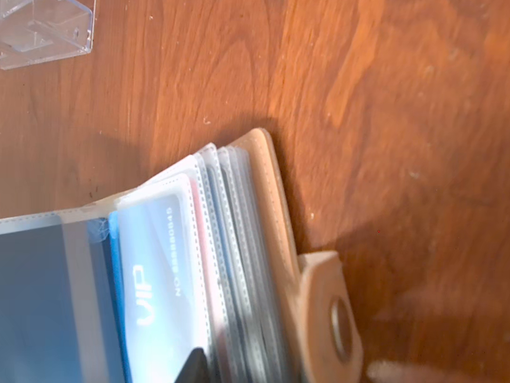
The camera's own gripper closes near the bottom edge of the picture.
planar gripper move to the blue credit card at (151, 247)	3.8 centimetres left and 1.9 centimetres up.
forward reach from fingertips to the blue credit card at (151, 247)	2.8 centimetres.
